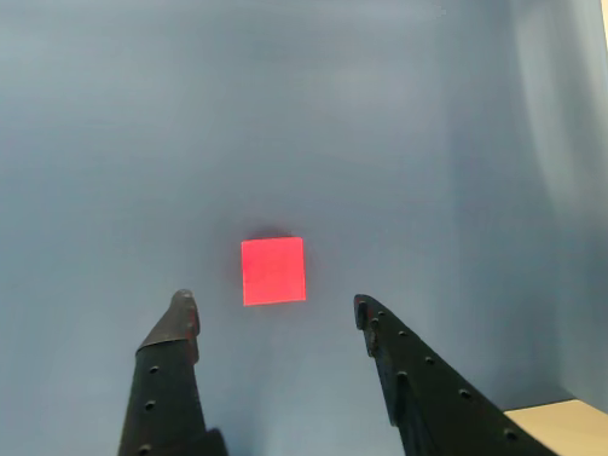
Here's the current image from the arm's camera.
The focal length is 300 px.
Input: Depth reading at the spot at pixel (475,169) in inches? Leave out the unit.
Output: 9.4
Input: Depth reading at the spot at pixel (267,44) in inches? Leave out the unit.
Output: 8.6
Input: Depth reading at the spot at pixel (320,254) in inches? Leave out the unit.
Output: 8.8
Input: Depth reading at the spot at pixel (102,224) in inches? Leave out the unit.
Output: 8.1
